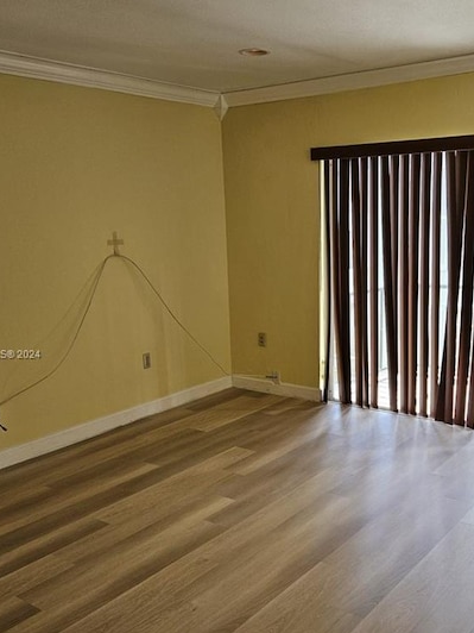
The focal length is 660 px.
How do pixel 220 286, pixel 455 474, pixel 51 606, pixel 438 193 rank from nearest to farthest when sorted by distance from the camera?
pixel 51 606, pixel 455 474, pixel 438 193, pixel 220 286

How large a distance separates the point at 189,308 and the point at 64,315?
1158 millimetres

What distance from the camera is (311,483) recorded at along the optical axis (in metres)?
3.57

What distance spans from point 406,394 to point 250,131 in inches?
91.9

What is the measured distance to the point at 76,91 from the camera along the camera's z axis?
167 inches

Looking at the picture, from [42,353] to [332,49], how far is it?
2.49 metres

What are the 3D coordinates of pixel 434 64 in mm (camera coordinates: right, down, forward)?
(1230, -1560, 4143)

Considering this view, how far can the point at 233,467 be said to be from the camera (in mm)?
3863

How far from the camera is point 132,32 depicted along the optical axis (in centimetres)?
331

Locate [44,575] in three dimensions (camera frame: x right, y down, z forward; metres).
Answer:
(-0.82, 1.11, 2.79)

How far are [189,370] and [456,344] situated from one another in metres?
2.07

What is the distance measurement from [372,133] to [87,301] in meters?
2.24

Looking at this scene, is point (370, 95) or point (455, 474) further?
point (370, 95)

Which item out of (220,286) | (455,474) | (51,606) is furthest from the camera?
(220,286)

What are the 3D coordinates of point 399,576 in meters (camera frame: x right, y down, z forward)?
(0.67, 1.07, 2.62)

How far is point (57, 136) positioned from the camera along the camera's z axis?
13.7 ft

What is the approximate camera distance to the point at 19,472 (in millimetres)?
3937

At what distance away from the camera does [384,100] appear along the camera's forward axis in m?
4.47

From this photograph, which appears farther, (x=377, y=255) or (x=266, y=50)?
(x=377, y=255)

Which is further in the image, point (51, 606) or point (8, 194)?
point (8, 194)

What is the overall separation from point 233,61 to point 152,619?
3078mm

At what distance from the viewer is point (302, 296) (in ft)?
16.6

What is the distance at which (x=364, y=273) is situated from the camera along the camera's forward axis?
470 centimetres
